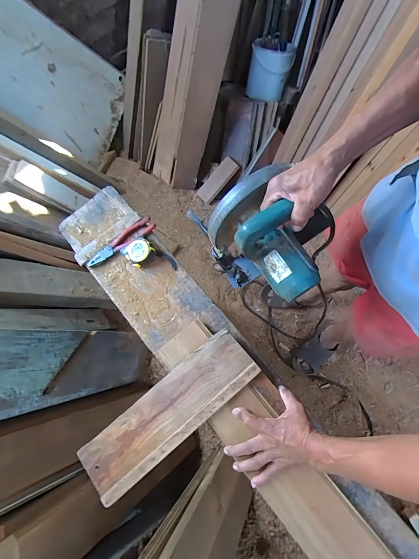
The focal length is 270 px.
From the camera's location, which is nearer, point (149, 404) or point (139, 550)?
point (149, 404)

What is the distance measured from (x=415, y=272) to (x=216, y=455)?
84.5 cm

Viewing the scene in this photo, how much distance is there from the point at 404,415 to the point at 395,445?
3.293ft

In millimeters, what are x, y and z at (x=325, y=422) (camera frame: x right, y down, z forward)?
(477, 589, 1120)

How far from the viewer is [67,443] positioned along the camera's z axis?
2.181 feet

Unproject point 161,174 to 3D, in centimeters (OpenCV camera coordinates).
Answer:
(-23.9, -51.6, 134.0)

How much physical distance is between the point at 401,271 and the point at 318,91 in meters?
0.825

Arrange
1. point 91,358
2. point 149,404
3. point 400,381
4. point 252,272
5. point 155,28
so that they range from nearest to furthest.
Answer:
point 149,404, point 252,272, point 91,358, point 155,28, point 400,381

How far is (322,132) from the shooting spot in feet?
3.536

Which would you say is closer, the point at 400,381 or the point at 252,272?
the point at 252,272

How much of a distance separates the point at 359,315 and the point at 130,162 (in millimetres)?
1244

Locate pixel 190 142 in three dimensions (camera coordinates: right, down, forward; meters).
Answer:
(-0.082, -0.605, 1.202)

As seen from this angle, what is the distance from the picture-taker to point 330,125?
105.0cm

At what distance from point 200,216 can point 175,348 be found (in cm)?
87.5

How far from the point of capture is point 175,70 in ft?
3.653

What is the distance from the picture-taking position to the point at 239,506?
88.0 centimetres

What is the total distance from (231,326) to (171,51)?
111.4 cm

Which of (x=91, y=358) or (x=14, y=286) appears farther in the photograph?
(x=91, y=358)

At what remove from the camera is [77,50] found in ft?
3.286

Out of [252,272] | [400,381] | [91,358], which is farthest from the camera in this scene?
[400,381]

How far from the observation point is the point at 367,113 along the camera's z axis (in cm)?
37.6

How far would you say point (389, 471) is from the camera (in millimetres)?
346

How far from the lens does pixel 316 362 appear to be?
3.805 feet
